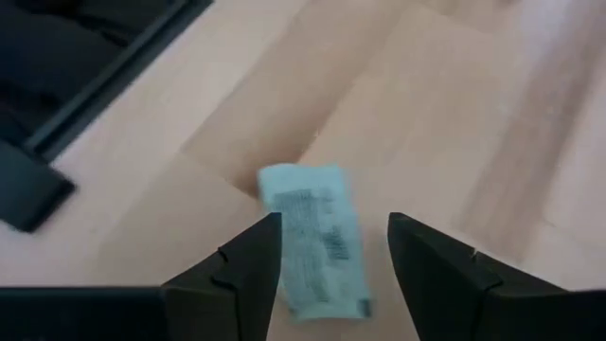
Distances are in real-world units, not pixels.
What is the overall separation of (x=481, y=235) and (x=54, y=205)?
17.7 centimetres

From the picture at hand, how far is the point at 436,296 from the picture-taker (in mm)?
74

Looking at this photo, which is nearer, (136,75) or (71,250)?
(71,250)

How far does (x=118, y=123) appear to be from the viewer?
5.68 inches

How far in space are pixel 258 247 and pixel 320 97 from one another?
91mm

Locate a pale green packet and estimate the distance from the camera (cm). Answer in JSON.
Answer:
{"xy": [315, 239], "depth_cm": 12.1}

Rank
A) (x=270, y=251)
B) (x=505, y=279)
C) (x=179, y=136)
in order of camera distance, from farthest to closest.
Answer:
(x=179, y=136) → (x=270, y=251) → (x=505, y=279)

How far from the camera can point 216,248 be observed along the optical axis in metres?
0.122

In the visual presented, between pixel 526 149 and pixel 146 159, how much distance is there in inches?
6.66

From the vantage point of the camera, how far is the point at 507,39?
0.157m

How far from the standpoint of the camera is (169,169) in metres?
0.135

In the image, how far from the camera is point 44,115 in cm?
14.6

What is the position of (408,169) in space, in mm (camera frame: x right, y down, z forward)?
(45, -1, 132)

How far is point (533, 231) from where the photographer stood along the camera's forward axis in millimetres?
121

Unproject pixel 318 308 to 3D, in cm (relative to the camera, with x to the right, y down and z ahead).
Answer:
(0.5, 5.0, 11.2)

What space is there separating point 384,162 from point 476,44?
0.084m

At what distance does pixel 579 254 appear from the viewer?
117mm

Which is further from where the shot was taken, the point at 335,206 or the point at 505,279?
the point at 335,206
